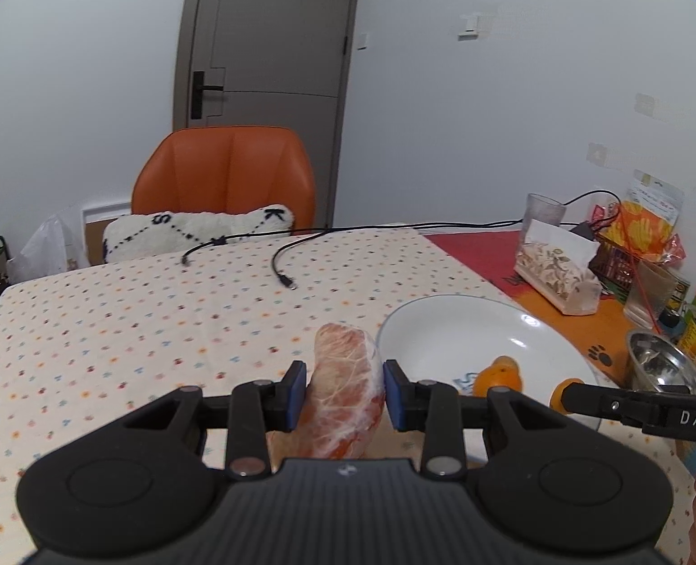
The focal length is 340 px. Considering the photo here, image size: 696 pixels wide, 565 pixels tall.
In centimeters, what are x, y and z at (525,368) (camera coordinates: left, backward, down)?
(-17.2, -28.5, 8.2)

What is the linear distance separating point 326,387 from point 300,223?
0.675 meters

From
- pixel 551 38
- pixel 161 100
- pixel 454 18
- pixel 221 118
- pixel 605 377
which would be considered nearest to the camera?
pixel 605 377

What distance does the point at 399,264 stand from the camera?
48.1 centimetres

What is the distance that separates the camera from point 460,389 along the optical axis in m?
0.263

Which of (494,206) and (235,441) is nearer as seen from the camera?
(235,441)

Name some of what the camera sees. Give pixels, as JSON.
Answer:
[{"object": "film-wrapped pink grapefruit wedge", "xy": [345, 384]}]

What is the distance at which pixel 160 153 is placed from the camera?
718 mm

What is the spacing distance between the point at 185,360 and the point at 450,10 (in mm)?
1345

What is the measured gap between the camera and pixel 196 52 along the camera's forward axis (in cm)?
114.6

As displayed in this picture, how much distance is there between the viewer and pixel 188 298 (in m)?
0.346

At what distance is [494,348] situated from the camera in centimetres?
30.7

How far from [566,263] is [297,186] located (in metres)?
0.595

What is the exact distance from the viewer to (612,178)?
0.603 meters

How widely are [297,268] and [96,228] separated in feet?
4.471

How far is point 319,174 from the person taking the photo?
1772mm

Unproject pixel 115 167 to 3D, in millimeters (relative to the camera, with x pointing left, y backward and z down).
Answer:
(1081, -1221, -544)

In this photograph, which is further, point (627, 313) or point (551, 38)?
point (551, 38)
